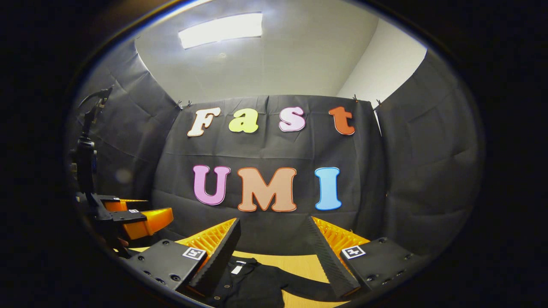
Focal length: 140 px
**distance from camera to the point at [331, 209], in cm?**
I'd say 78.1 cm.

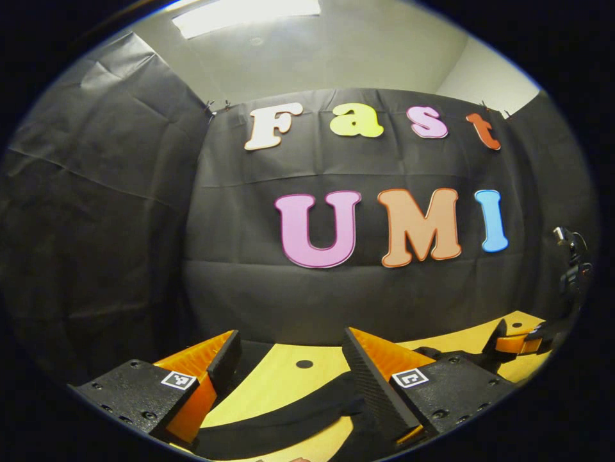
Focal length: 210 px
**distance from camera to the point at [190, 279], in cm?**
I'd say 73.4 cm.

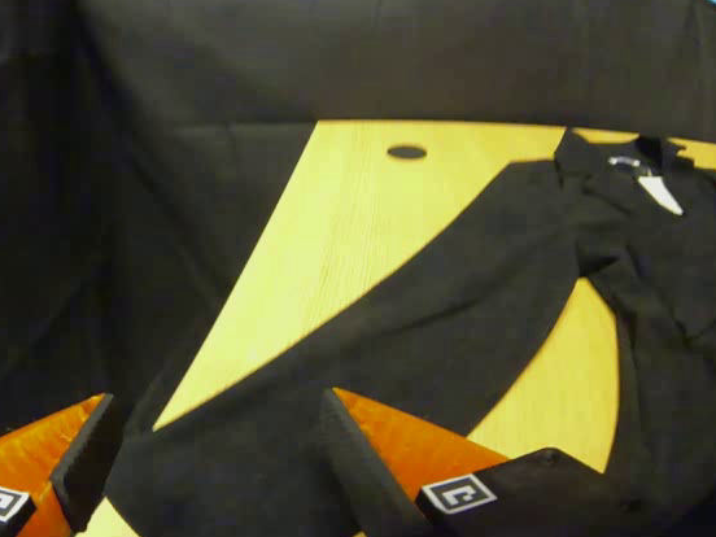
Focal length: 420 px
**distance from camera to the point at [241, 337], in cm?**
I'd say 26.4 cm.

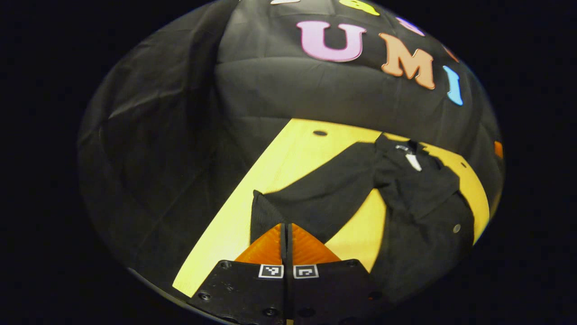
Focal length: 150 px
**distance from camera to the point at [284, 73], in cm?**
I'd say 51.1 cm.

